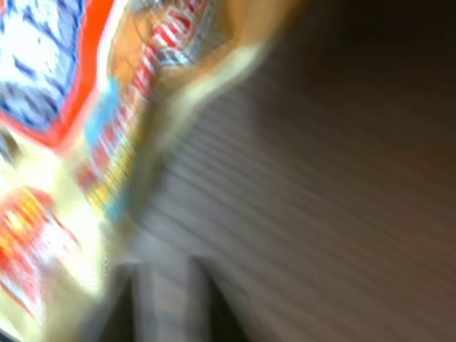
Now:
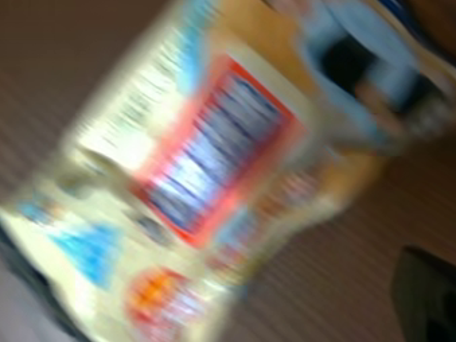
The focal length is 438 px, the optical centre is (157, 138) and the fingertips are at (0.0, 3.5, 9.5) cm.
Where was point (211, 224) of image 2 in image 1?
[69, 114]
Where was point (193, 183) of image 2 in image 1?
[30, 55]
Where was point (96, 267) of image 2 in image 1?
out of view
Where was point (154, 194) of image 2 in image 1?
out of view
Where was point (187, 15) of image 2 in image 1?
out of view
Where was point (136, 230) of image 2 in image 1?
out of view
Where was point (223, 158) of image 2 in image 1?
[58, 5]
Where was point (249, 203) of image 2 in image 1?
[115, 73]
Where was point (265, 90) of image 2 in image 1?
out of view
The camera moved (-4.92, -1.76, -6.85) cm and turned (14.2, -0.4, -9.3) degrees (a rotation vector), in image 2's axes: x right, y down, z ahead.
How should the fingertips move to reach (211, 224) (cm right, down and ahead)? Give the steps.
Same point in image 1: (69, 114)
Lens distortion: small
With the camera's turn undone = (69, 114) rotated by (-14.2, 0.4, 9.3) degrees = (67, 209)
Shift in x = 67 - 211 = -144 px
Pixels from centre = 67 - 157 = -90 px
Depth = (focal length * move right - pixels from centre * move ahead) / shift = (438 * (-4.92) - (-90) * (-6.85)) / (-144) = (-2154.96 - 616.5) / (-144) = -2771.46 / (-144) = 19.2 cm
Right of the camera = (x - centre x) * depth / focal length = (211 - 157) * 19.2 / 438 = 2.4 cm
Down from the camera = (y - centre y) * depth / focal length = (224 - 138) * 19.2 / 438 = 3.8 cm
From the fingertips = (right, down, depth) - fingertips = (2.4, 3.8, 19.2) - (0.0, 3.5, 9.5) = (2.4, 0.3, 9.7) cm
Between the fingers? no
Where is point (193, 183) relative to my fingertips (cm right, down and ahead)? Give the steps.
Same point in image 1: (30, 55)
Lens distortion: small
With the camera's turn undone = (30, 55) rotated by (-14.2, 0.4, 9.3) degrees = (42, 145)
Shift in x = 42 - 193 = -151 px
Pixels from centre = 42 - 157 = -115 px
Depth = (focal length * move right - pixels from centre * move ahead) / shift = (438 * (-4.92) - (-115) * (-6.85)) / (-151) = (-2154.96 - 787.75) / (-151) = -2942.71 / (-151) = 19.5 cm
Right of the camera = (x - centre x) * depth / focal length = (193 - 157) * 19.5 / 438 = 1.6 cm
Down from the camera = (y - centre y) * depth / focal length = (183 - 138) * 19.5 / 438 = 2.0 cm
From the fingertips = (right, down, depth) - fingertips = (1.6, 2.0, 19.5) - (0.0, 3.5, 9.5) = (1.6, -1.5, 10.0) cm
Between the fingers? no
